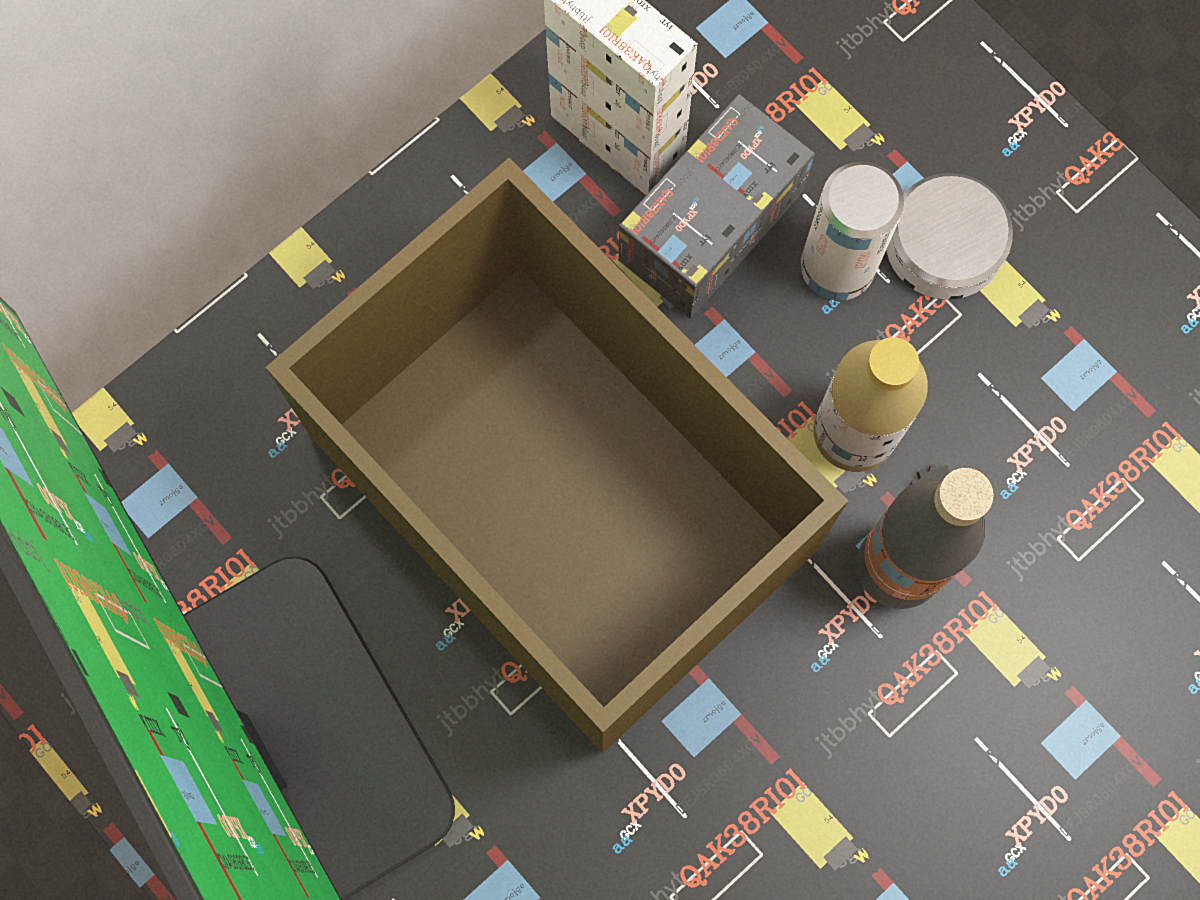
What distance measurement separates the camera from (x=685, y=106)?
1202mm

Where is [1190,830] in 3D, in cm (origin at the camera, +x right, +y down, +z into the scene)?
(39.1, 25.2, 119.0)

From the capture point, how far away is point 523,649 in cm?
107.1

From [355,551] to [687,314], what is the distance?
0.285m

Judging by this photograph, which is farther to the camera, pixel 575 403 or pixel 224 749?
pixel 575 403

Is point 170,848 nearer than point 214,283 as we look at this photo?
Yes

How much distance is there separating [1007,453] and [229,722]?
566mm

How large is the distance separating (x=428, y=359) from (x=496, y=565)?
0.155 m

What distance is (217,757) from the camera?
915 millimetres

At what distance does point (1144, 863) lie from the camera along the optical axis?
118.5 centimetres

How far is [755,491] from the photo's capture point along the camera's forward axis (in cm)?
119.7

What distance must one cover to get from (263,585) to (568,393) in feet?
0.813

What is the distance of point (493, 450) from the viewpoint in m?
1.249

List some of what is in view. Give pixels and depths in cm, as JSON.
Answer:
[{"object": "bottle", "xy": [925, 538], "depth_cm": 106.5}, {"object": "box", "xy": [621, 83], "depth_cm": 115.3}]

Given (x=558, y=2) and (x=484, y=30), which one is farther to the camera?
(x=484, y=30)

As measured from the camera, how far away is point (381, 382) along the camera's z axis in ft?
4.090

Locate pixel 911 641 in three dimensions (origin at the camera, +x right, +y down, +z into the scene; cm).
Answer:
(21.2, 13.0, 122.0)

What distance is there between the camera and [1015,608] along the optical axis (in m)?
1.226
